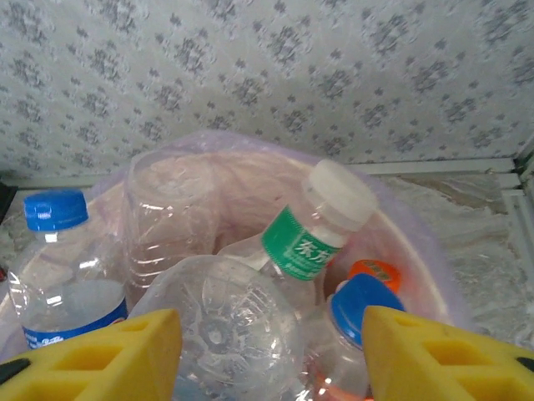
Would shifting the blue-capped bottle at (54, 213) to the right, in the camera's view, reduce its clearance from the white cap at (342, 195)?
yes
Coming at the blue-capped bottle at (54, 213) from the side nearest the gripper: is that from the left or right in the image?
right
